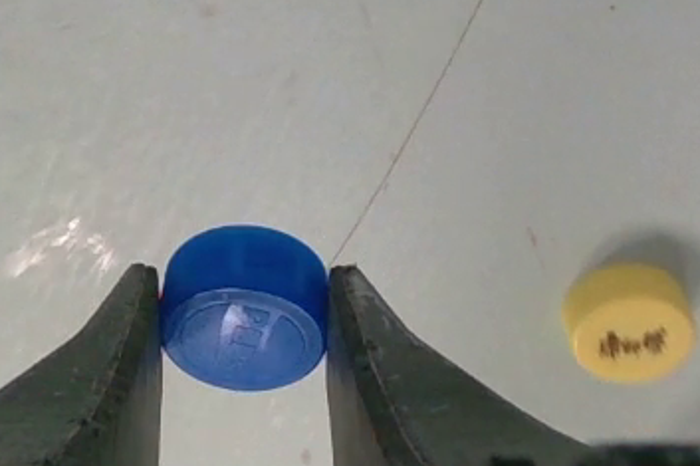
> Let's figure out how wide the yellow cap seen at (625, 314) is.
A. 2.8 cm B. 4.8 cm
A. 2.8 cm
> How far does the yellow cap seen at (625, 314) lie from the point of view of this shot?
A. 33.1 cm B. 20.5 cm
B. 20.5 cm
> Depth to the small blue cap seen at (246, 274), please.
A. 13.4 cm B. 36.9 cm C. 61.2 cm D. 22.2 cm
A. 13.4 cm
